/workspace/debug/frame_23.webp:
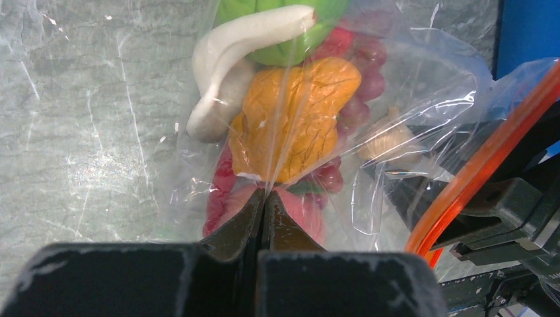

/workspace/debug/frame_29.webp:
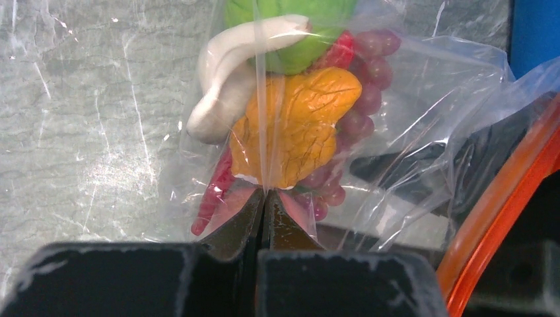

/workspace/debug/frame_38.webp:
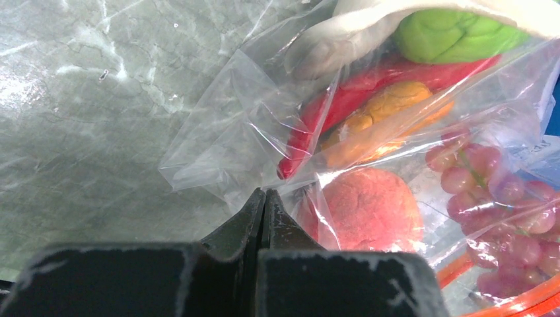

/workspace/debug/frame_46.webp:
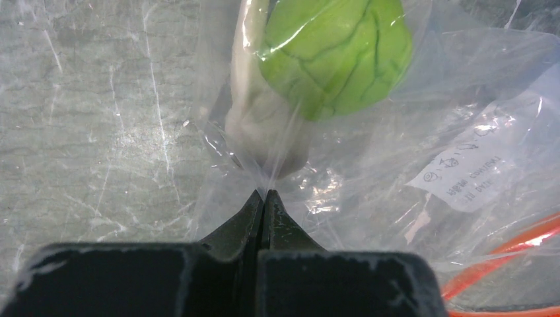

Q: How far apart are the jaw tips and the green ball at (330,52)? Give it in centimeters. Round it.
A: around 8 centimeters
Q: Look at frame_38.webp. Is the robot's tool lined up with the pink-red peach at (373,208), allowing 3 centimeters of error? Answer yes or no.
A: no
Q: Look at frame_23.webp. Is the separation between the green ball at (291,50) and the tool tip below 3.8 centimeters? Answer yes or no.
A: no
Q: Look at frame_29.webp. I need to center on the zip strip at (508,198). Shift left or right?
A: right
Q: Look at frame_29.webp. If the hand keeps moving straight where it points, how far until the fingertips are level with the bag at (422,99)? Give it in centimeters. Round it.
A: around 10 centimeters
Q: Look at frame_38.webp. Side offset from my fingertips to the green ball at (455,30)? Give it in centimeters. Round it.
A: right by 9 centimeters
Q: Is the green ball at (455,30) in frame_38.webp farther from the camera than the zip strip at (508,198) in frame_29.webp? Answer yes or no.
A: yes
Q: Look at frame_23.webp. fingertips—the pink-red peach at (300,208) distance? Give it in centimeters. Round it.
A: around 3 centimeters
